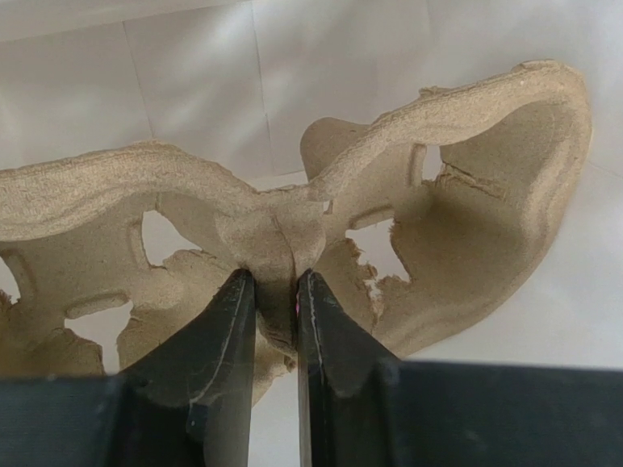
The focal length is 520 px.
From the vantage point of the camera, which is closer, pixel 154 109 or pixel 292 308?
pixel 292 308

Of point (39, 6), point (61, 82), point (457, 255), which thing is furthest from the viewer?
point (61, 82)

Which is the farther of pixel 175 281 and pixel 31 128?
pixel 31 128

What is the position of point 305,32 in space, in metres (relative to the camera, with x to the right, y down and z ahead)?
(-0.004, -0.114, 0.292)

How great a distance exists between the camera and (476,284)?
7.51 inches

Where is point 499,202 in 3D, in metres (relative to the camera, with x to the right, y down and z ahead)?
(0.064, -0.011, 0.182)

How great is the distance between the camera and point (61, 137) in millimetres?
281

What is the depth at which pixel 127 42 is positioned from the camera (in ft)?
0.87

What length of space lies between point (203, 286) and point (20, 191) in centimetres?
6.5

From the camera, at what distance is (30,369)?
0.500ft

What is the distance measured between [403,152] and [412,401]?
14.0 cm

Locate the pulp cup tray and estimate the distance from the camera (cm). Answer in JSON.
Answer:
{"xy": [67, 201], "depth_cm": 10.7}

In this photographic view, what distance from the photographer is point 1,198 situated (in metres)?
0.10

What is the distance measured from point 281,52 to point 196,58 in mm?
49

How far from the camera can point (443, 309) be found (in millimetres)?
189

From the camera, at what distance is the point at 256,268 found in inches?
5.26

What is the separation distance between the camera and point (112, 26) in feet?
0.85

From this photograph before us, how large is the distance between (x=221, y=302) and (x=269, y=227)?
0.086 ft
